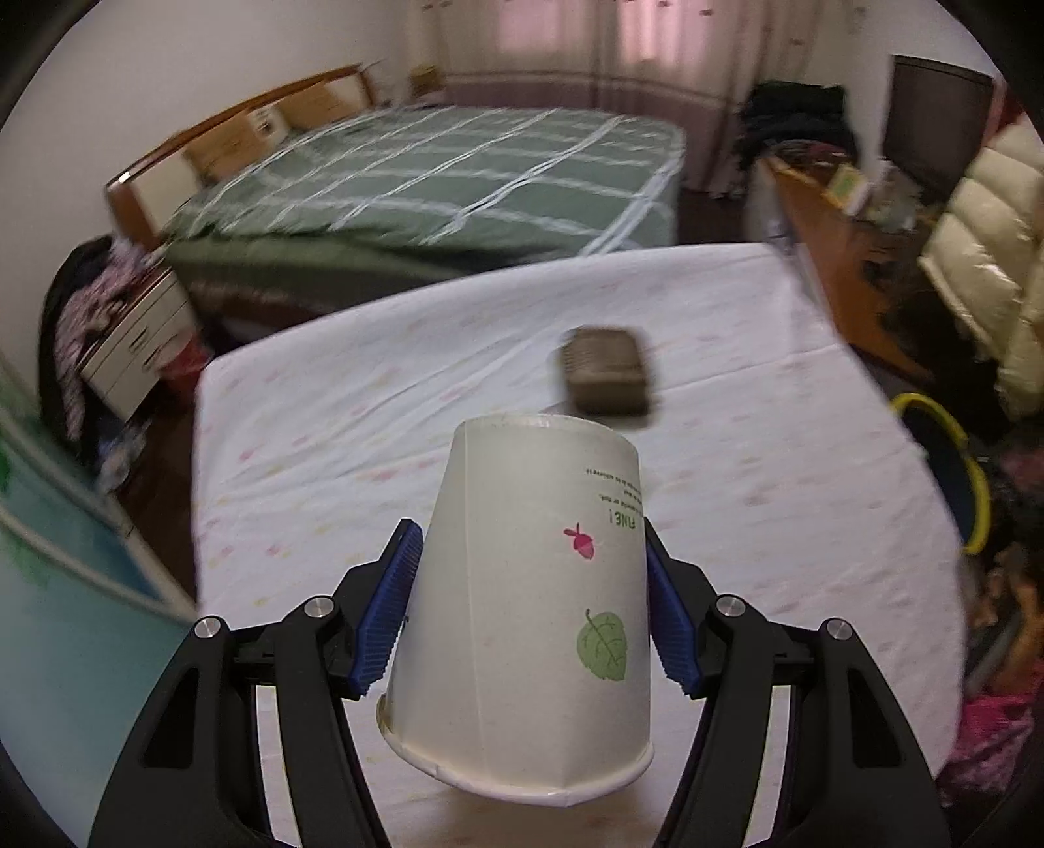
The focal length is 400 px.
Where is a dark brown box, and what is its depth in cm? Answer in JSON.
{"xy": [607, 379], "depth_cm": 26.3}
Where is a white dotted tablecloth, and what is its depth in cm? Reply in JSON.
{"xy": [327, 418], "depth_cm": 28.0}
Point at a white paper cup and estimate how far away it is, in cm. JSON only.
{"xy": [522, 614], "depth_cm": 8.6}
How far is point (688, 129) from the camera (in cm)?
194.2
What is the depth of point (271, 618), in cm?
19.7
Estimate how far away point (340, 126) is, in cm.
157.3
